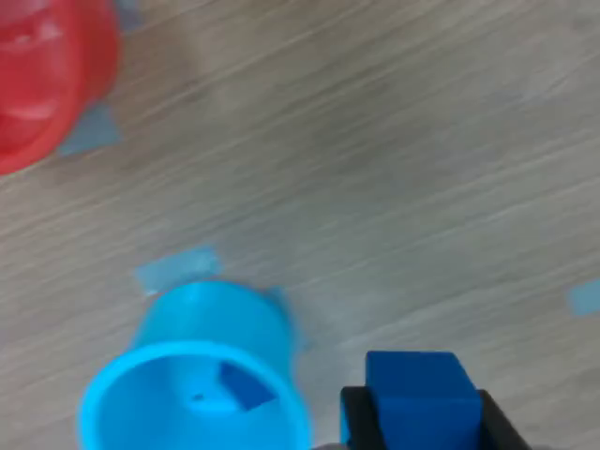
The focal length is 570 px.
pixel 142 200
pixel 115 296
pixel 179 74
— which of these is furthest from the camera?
pixel 115 296

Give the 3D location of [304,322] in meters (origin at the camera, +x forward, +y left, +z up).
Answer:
(0.314, -0.003, -0.052)

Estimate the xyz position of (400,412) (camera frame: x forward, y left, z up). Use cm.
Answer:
(13.2, -2.3, -4.3)

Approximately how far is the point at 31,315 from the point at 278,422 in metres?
0.146

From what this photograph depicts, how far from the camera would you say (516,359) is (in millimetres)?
323

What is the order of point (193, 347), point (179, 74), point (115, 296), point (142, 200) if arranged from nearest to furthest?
point (193, 347)
point (179, 74)
point (142, 200)
point (115, 296)

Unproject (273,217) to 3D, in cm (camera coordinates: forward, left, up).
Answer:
(29.1, 1.3, 0.5)

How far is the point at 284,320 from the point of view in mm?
308

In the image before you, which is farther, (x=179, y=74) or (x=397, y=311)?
(x=397, y=311)

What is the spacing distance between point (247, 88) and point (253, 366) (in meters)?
0.125

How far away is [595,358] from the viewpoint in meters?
0.323

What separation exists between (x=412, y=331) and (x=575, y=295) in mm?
87

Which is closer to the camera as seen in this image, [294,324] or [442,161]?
[442,161]

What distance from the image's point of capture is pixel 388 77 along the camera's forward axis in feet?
0.868

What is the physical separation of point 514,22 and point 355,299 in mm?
154

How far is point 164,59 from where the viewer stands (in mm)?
262

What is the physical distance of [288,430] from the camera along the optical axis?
0.886ft

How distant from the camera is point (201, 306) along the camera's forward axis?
271 millimetres

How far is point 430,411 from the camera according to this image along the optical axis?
5.17 inches

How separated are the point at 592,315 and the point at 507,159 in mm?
104

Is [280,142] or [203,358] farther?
[203,358]

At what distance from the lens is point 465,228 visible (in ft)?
0.961

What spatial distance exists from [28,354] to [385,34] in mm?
255
